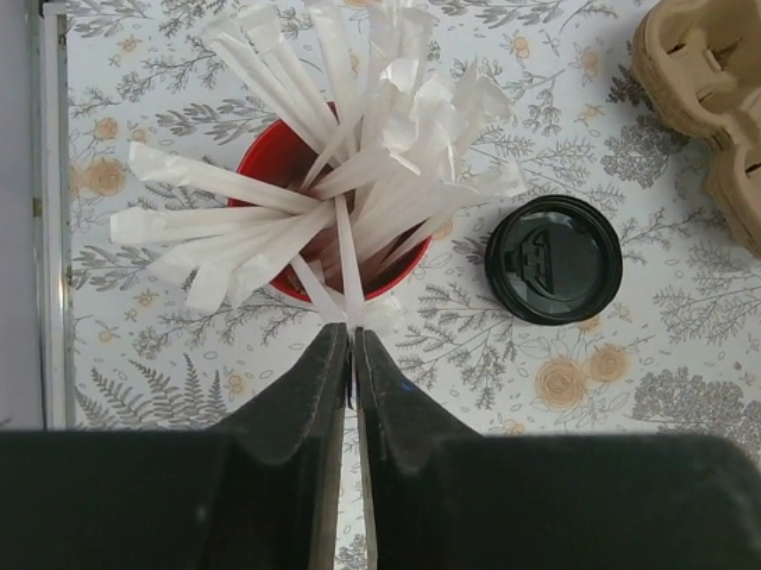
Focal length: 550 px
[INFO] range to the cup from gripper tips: 17 cm.
